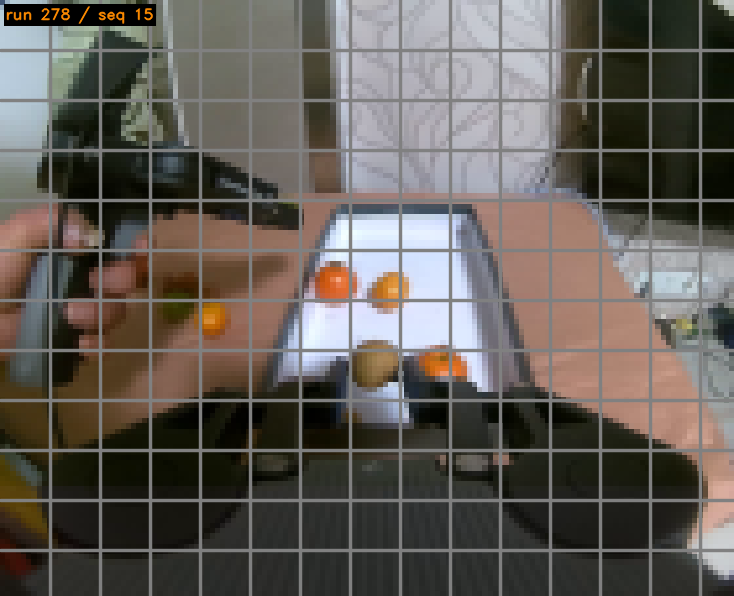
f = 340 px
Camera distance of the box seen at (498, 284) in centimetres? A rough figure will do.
28 cm

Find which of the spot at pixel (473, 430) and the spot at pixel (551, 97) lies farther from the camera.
the spot at pixel (551, 97)

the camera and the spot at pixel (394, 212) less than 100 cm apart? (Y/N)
Y

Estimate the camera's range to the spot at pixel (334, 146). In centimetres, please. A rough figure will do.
57 cm

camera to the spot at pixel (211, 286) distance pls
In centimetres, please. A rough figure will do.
34 cm

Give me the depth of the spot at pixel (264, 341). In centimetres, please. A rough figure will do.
29 cm

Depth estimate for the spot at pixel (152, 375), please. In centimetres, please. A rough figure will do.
25 cm

